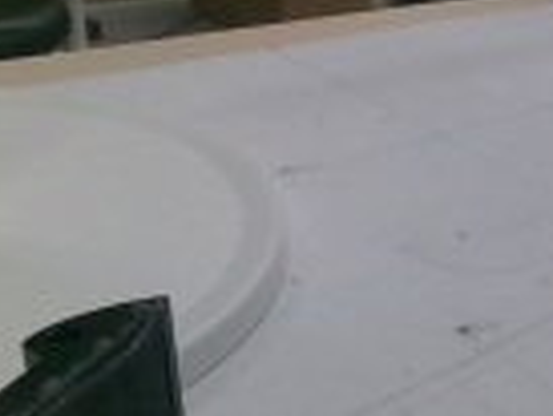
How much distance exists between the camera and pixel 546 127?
41.3cm

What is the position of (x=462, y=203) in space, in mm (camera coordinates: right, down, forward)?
(72, -2, 338)

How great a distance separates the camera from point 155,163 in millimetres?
336

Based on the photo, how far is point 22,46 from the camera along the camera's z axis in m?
1.240

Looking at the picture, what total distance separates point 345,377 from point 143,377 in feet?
0.517

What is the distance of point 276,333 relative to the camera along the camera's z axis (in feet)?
0.858

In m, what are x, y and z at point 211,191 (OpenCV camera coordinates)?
(-0.020, -0.005, 0.318)

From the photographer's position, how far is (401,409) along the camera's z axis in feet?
0.751

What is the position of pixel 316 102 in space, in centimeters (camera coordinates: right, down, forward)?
(2.1, -4.9, 42.9)

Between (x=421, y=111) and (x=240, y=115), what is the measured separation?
0.279 ft

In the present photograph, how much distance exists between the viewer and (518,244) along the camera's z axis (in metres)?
0.309

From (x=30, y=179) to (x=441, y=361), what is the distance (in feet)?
0.511

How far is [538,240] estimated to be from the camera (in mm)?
312

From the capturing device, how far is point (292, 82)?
450 mm

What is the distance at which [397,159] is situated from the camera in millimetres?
372
